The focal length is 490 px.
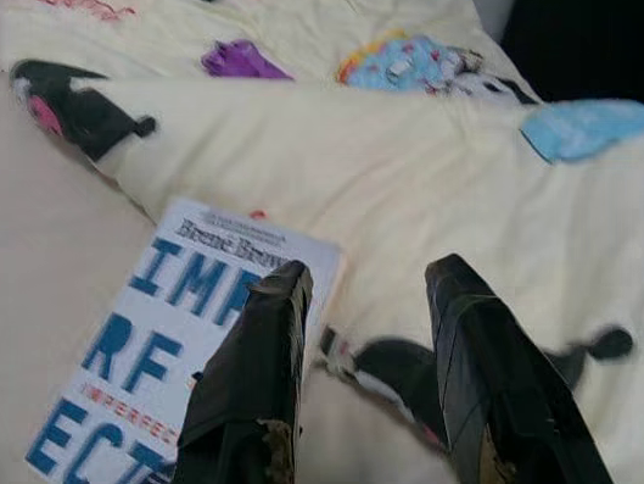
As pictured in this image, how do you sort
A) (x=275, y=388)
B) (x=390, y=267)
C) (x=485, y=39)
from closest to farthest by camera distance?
1. (x=275, y=388)
2. (x=390, y=267)
3. (x=485, y=39)

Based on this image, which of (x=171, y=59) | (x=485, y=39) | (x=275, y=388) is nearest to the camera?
(x=275, y=388)

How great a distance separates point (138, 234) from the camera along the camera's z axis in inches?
16.93

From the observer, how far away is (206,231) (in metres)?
0.361

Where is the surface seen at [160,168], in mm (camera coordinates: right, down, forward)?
(-126, -57, 383)

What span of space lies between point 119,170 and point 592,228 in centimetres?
35.4

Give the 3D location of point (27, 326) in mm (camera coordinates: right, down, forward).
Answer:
(-222, 63, 375)

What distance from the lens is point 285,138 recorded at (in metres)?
0.373

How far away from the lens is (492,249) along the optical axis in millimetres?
305

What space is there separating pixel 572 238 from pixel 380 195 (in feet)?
0.405

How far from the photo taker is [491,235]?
312 millimetres

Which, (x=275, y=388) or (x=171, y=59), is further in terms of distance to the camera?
(x=171, y=59)

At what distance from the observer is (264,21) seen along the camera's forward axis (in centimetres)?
59.0

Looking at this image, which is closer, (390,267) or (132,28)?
(390,267)

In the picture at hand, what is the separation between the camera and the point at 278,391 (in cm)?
6.8

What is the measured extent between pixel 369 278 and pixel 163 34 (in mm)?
398

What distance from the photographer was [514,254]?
30.0 cm

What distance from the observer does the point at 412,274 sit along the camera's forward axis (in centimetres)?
31.0

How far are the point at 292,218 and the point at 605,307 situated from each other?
0.659 feet

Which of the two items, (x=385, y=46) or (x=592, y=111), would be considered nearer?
(x=592, y=111)

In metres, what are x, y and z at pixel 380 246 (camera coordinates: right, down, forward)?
(0.038, 0.003, 0.327)

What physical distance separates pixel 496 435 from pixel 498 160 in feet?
1.023

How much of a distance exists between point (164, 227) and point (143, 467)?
163 mm
